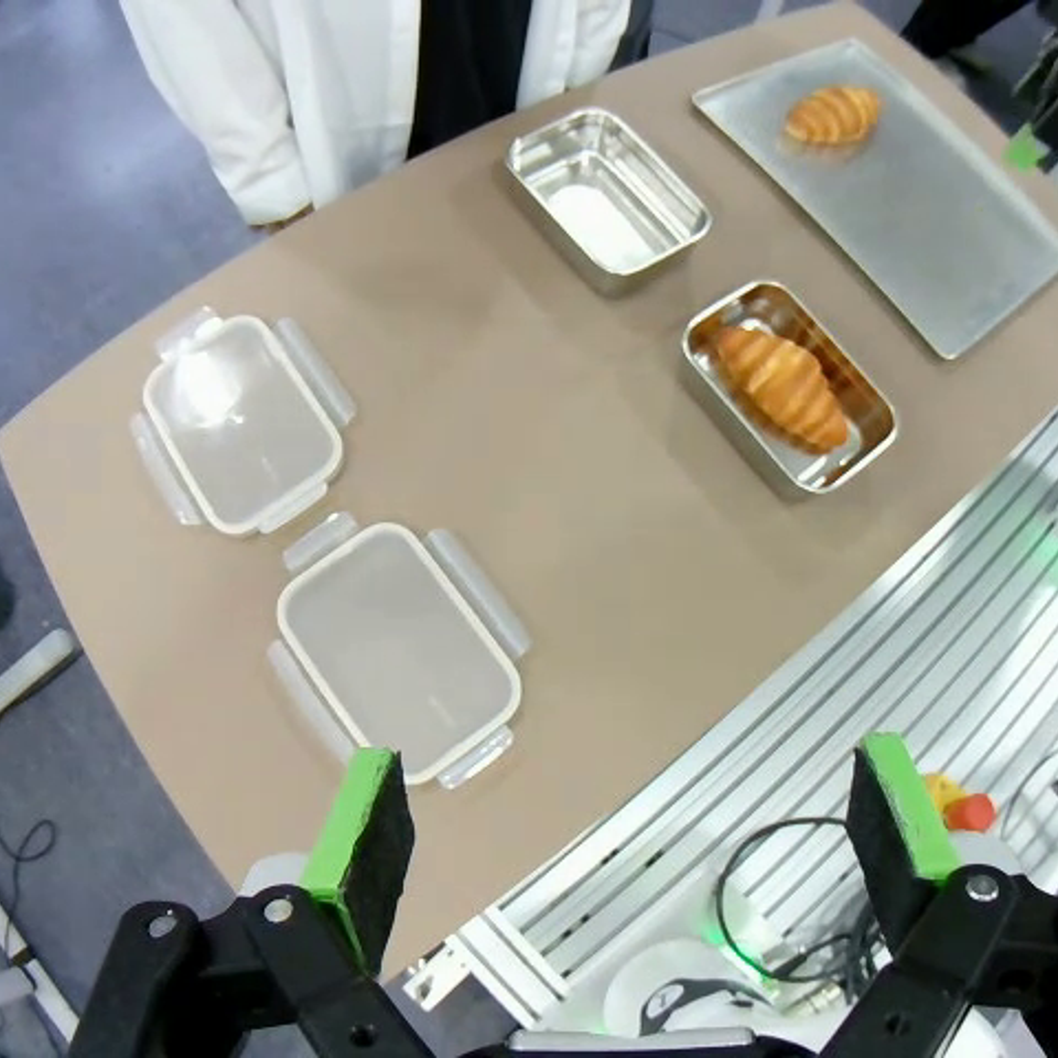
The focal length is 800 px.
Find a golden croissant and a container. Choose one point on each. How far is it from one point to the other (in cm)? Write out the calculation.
Golden croissant: at (770, 369), depth ≈ 67.5 cm
Container: at (759, 307), depth ≈ 70.7 cm
Gap in the image plane ≈ 6.6 cm
Depth gap = 70.7 - 67.5 = 3.2 cm
Distance = √(gap in the image plane² + depth gap²) = √(6.6² + 3.2²) = 7.3 cm
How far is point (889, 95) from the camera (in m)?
0.876
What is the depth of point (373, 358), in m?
0.658
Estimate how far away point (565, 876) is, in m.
0.703
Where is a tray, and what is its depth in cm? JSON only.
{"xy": [918, 203], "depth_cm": 82.4}
